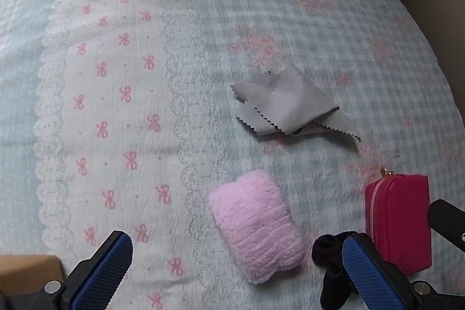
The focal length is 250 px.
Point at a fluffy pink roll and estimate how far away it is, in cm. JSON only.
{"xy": [255, 225], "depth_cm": 15.9}
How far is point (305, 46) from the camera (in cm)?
24.3
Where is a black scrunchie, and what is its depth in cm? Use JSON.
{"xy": [330, 272], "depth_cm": 18.6}
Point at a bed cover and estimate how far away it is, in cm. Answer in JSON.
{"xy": [116, 97], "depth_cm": 20.3}
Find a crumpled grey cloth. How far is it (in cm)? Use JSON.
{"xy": [287, 105], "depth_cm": 20.9}
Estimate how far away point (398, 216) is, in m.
0.189
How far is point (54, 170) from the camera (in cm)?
18.3
